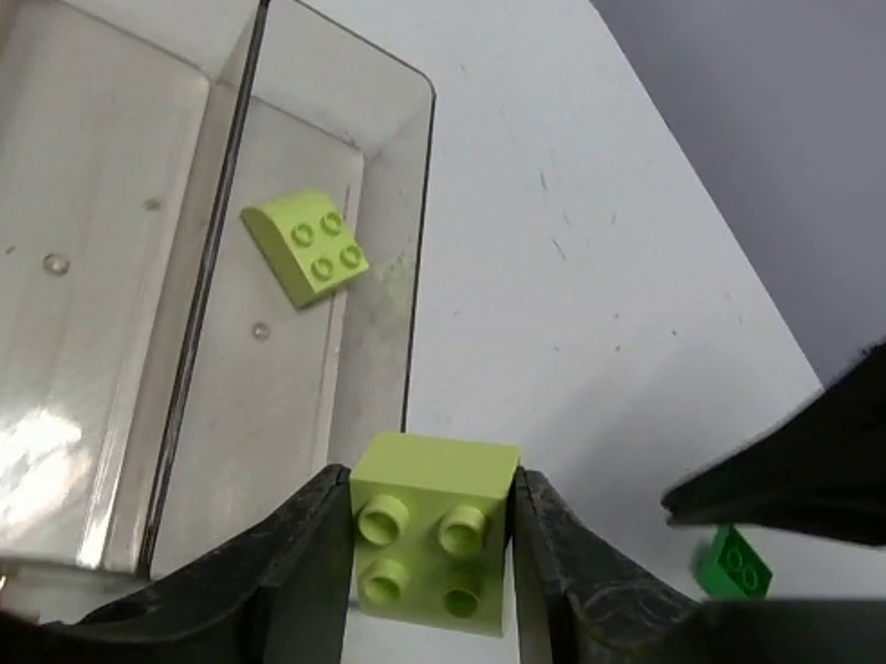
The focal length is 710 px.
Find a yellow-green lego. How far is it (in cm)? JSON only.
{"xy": [430, 497], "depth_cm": 12.9}
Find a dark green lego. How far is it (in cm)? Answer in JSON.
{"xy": [731, 571], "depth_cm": 40.6}
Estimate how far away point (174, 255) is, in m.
0.281
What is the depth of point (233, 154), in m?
0.245
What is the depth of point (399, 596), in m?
0.138
